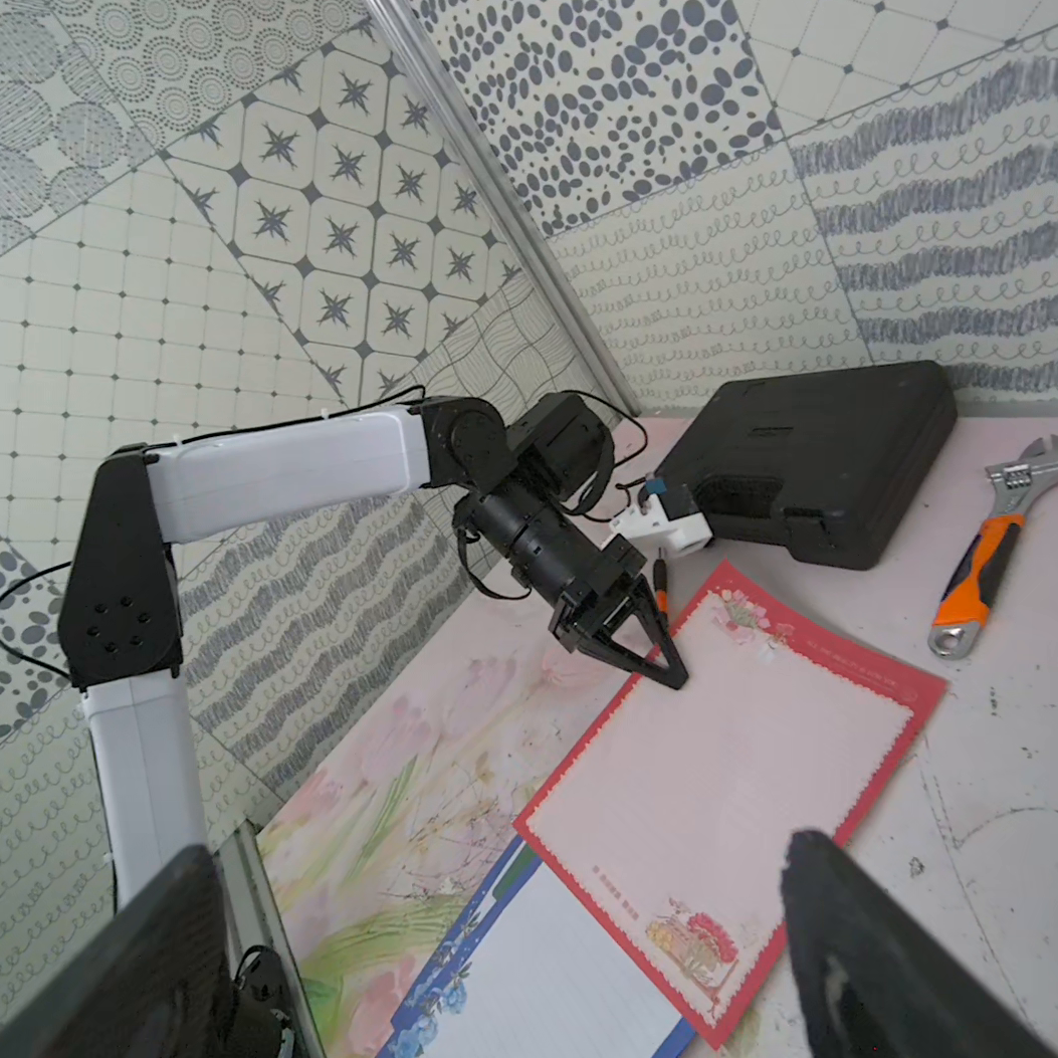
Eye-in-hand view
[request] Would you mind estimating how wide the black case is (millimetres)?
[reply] 225 mm
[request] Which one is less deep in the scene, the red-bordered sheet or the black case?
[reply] The red-bordered sheet
